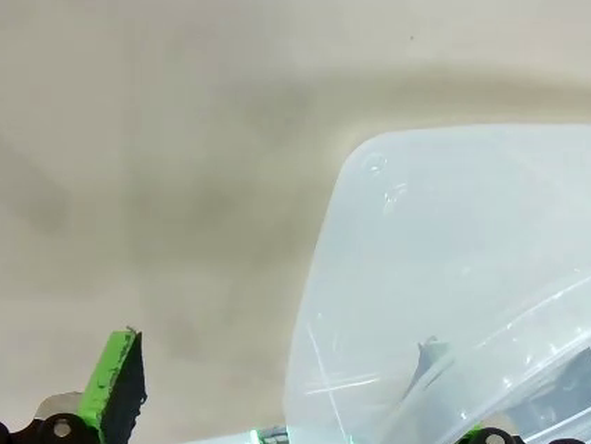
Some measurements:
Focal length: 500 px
<question>Which is closer to where the photo was taken from, point (29,222) or point (181,267)?</question>
<answer>point (29,222)</answer>
<question>Of point (280,305) and point (77,102), which is a longer way from the camera?</question>
<answer>point (280,305)</answer>
<question>Estimate depth: point (276,402). Roughly is fine.</question>
<answer>27cm</answer>
<question>How far from the camera would you say point (224,337) is? Roughly is fine.</question>
<answer>22cm</answer>
